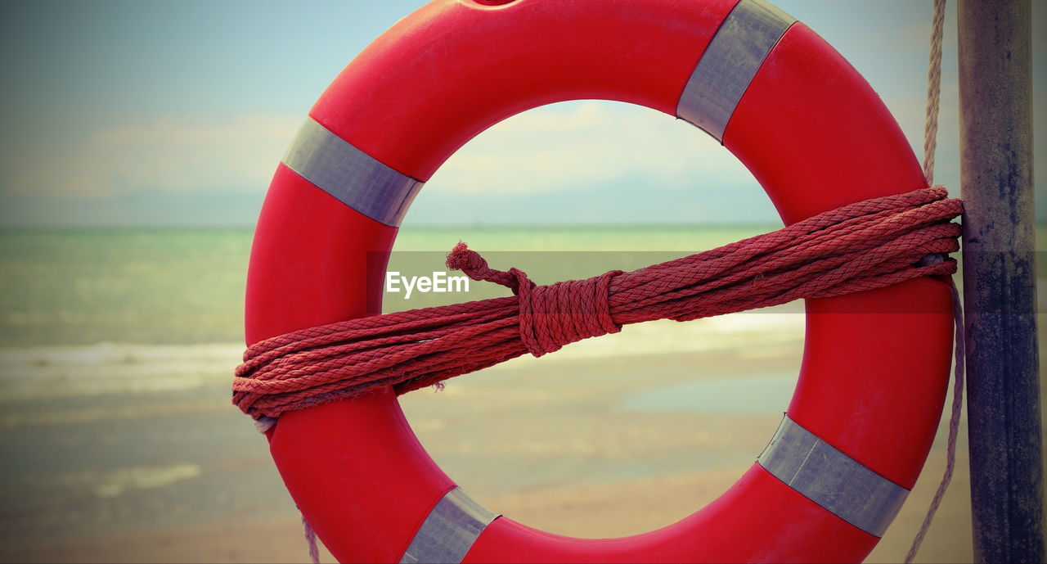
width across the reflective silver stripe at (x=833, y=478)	0.06 meters
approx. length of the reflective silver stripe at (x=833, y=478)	0.14 meters
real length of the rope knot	0.19 meters
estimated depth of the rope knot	1.24 meters
